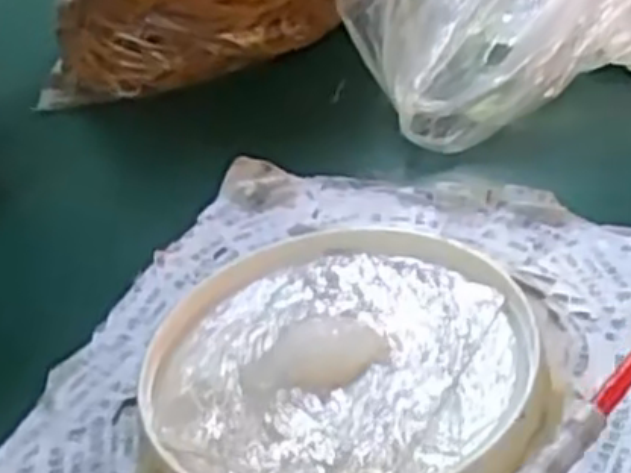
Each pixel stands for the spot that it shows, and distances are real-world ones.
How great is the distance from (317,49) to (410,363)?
0.246 metres

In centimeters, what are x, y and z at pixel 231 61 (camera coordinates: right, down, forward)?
(-3.9, -8.5, 47.6)

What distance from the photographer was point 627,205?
14.50 inches

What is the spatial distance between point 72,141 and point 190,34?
0.075m

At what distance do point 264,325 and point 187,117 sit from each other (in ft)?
0.645

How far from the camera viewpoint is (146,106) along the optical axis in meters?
0.482

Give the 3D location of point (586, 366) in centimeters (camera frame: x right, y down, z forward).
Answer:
(8.6, 4.2, 29.4)

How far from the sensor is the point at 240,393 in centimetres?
29.6

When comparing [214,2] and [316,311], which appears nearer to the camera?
[316,311]

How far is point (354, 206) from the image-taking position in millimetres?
379

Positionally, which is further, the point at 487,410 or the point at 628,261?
the point at 628,261

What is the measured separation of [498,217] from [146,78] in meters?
0.201

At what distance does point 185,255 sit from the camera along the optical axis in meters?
0.370

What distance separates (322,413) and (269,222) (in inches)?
4.47

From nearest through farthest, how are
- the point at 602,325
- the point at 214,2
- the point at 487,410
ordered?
the point at 487,410 < the point at 602,325 < the point at 214,2

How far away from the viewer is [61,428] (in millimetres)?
312

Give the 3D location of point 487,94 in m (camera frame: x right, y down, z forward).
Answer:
(0.076, -0.062, 0.410)

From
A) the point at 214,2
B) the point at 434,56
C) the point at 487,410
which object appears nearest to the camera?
the point at 487,410

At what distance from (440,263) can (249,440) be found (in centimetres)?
9.1

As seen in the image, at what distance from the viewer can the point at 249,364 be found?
1.000 feet

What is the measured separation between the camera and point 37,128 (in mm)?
469

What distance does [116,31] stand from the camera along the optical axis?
18.62 inches

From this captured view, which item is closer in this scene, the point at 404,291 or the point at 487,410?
the point at 487,410
